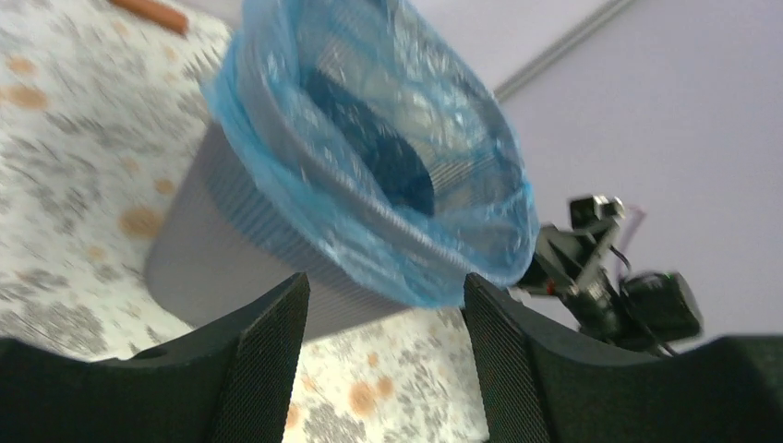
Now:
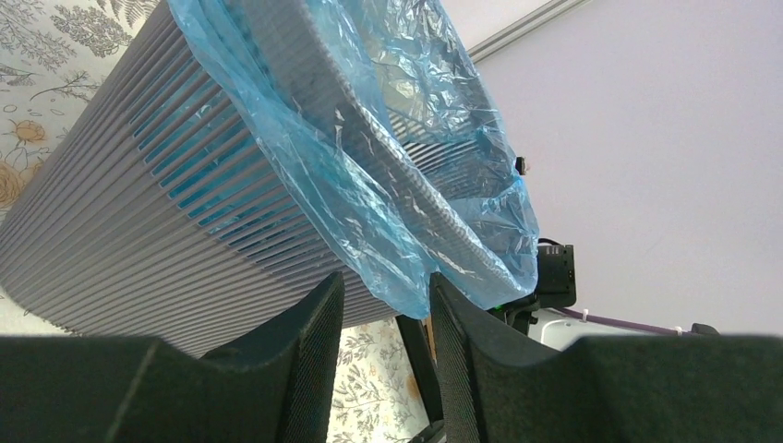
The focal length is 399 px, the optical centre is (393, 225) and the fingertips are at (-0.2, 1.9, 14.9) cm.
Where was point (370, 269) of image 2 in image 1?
[351, 264]
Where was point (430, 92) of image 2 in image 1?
[446, 120]
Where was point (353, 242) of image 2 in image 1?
[330, 243]
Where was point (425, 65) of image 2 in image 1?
[438, 98]
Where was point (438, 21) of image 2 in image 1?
[442, 59]
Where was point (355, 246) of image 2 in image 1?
[331, 246]
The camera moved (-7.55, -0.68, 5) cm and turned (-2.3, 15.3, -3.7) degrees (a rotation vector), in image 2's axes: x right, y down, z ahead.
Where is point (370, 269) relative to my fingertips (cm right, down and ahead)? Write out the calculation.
Match in image 1: (351, 264)
Lens distortion: small
Corrected for the turn = (351, 264) rotated by (2.3, -15.3, 3.7) degrees = (236, 243)
Shift in x = 236 - 370 = -134 px
Pixels from centre = 236 - 393 = -157 px
Depth = (focal length × move right - pixels from centre × move ahead) / shift = (399 × (-7.55) - (-157) × 5) / (-134) = (-3012.45 - (-785)) / (-134) = -2227.45 / (-134) = 16.6 cm
Right of the camera = (x - centre x) × depth / focal length = (370 - 393) × 16.6 / 399 = -1.0 cm
Down from the camera = (y - centre y) × depth / focal length = (269 - 225) × 16.6 / 399 = 1.8 cm
Offset = (right, down, depth) - fingertips = (-1.0, 1.8, 16.6) - (-0.2, 1.9, 14.9) = (-0.8, -0.1, 1.7) cm
Is that point where the fingertips would close? maybe
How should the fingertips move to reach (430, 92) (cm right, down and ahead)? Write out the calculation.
Match in image 1: (446, 120)
Lens distortion: small
Corrected for the turn = (446, 120) rotated by (2.3, -15.3, 3.7) degrees = (346, 103)
Shift in x = 346 - 430 = -84 px
Pixels from centre = 346 - 393 = -47 px
Depth = (focal length × move right - pixels from centre × move ahead) / shift = (399 × (-7.55) - (-47) × 5) / (-84) = (-3012.45 - (-235)) / (-84) = -2777.45 / (-84) = 33.1 cm
Right of the camera = (x - centre x) × depth / focal length = (430 - 393) × 33.1 / 399 = 3.1 cm
Down from the camera = (y - centre y) × depth / focal length = (92 - 225) × 33.1 / 399 = -11.0 cm
Offset = (right, down, depth) - fingertips = (3.1, -11.0, 33.1) - (-0.2, 1.9, 14.9) = (3.3, -12.9, 18.2) cm
Is that point where the fingertips would close? no
